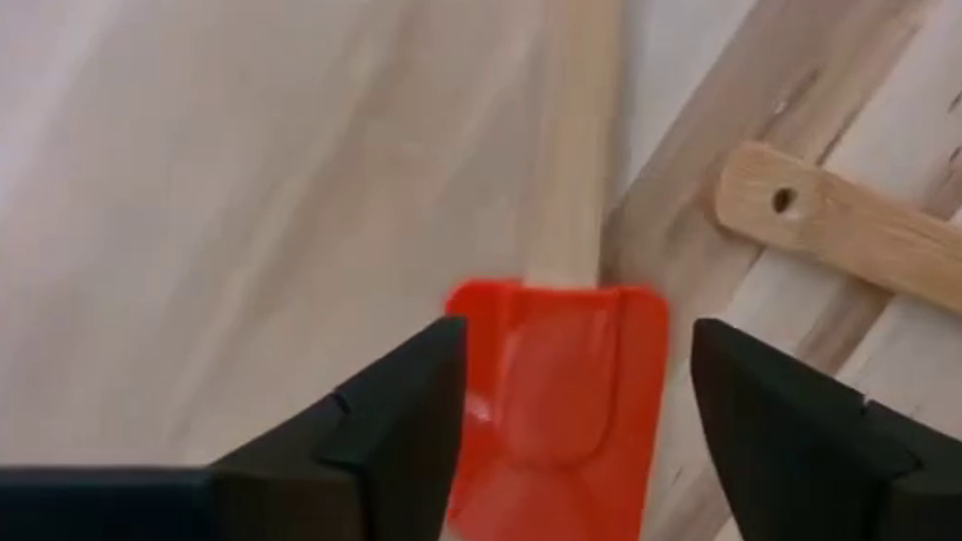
What forward advance puts the fingertips level with the light wooden handle at (789, 204)? No need to be exact. Reply in plain English.
Answer: 7 centimetres in the pointing direction.
After a 3 centimetres push forward along its pointing axis, is the end effector still shy of the red spatula?
Answer: yes
My hand camera: how far up or down to the light wooden handle at (789, 204) from my aim? No need to be exact. Reply in plain English.
Answer: Offset is 1 centimetre up.
Is the light wooden handle at (789, 204) sitting left or right of the fingertips? Reply in plain English.
Answer: Right!
